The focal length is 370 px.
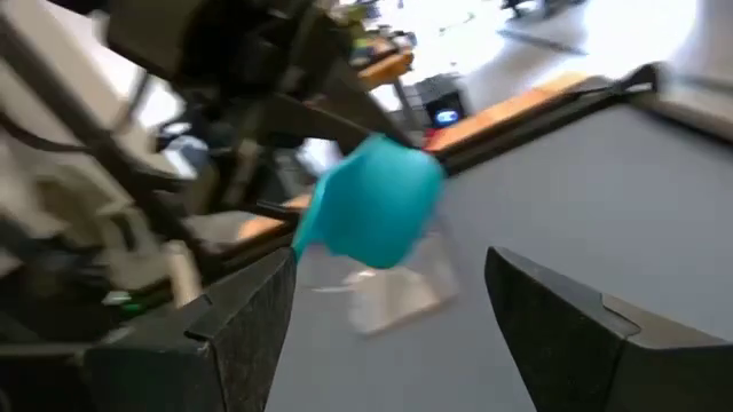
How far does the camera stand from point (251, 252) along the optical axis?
68.4 cm

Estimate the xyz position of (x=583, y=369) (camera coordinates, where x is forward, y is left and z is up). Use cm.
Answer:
(6.9, -4.1, -3.0)

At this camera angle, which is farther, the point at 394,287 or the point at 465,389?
the point at 394,287

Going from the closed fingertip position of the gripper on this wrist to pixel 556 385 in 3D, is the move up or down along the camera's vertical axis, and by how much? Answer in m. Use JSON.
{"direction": "down", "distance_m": 0.018}

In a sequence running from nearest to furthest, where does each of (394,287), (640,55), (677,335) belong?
(677,335) < (394,287) < (640,55)

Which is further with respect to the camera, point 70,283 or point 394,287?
point 70,283

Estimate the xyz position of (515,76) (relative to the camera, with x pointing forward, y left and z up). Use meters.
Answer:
(2.930, -1.217, 1.049)

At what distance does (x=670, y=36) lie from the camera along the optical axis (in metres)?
2.328

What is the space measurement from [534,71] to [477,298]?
116.52 inches

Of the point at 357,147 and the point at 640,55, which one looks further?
the point at 640,55

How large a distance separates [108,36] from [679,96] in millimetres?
613

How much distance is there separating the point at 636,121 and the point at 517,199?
0.654 ft

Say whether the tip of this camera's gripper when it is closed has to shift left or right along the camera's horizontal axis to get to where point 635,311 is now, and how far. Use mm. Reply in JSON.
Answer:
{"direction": "right", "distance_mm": 41}

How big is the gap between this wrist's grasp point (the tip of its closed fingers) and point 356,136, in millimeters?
105

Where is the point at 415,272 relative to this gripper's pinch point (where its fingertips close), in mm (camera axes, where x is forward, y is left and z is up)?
(353, -55, -61)

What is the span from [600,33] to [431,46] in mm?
1356

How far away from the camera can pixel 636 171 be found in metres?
0.426

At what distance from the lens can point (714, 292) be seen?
0.286 m

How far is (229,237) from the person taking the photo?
0.754 metres

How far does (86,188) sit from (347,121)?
118.95 inches

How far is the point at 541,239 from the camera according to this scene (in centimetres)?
41.2

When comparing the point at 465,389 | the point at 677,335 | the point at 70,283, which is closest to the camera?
the point at 677,335

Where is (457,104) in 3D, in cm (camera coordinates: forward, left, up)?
(201.5, -51.7, 56.3)

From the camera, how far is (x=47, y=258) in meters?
0.702

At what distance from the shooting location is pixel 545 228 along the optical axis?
423 millimetres

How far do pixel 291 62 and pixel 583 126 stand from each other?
1.696 feet

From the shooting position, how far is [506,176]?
0.541 m
